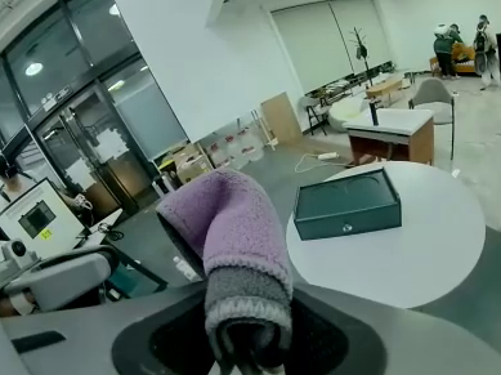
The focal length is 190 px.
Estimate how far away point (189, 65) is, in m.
2.670
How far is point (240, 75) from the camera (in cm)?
296.1
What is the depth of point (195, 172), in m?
2.651
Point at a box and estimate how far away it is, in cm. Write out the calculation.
Location: (349, 202)
Edge pixels: (294, 216), (398, 195)
Apparent span = sqrt((398 - 294)**2 + (216 - 195)**2) = 106 px
Actual span ~ 23.1 cm
Depth = focal length * actual span / apparent span = 190 * 23.1 / 106 = 41.4 cm
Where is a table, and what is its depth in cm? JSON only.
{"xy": [421, 254], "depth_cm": 28.4}
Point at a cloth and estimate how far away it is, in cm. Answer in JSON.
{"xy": [224, 226], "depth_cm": 9.0}
